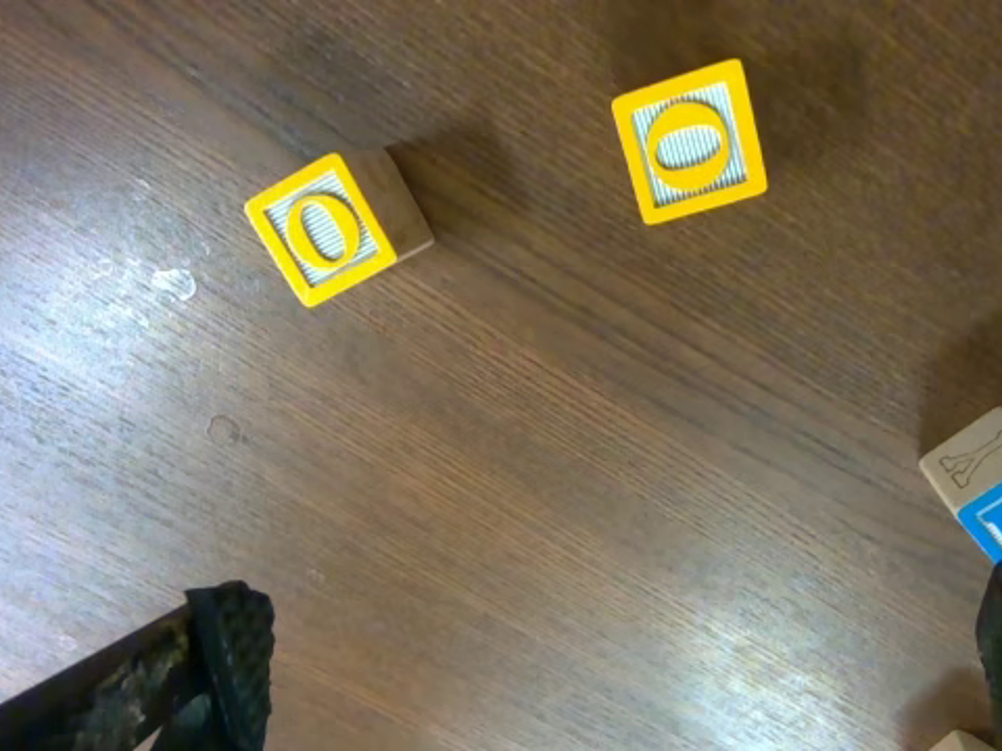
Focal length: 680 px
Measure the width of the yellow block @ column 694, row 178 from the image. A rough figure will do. 0.03 meters
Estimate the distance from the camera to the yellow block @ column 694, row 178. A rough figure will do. 0.16 meters
